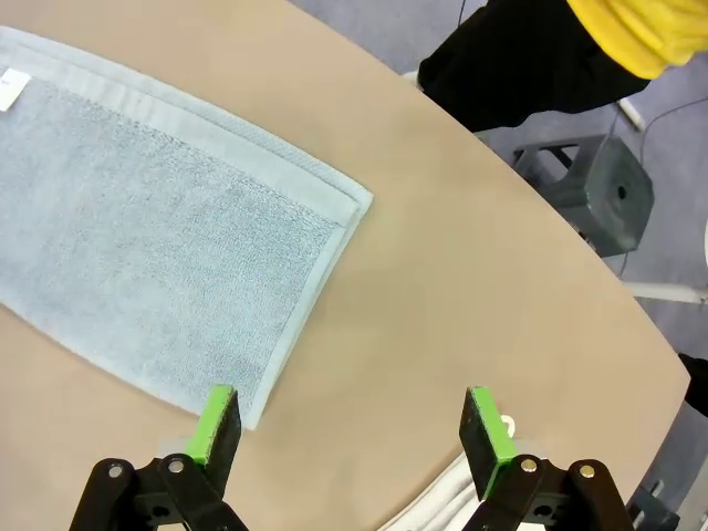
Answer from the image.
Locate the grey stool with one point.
column 586, row 189
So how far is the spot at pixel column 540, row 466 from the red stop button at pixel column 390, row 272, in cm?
I'd need a view that shows the red stop button, and this one doesn't.
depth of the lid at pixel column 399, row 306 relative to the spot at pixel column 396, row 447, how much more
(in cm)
I don't see the lid anywhere in the frame.
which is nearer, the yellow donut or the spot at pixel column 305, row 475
The camera can't see the yellow donut from here.
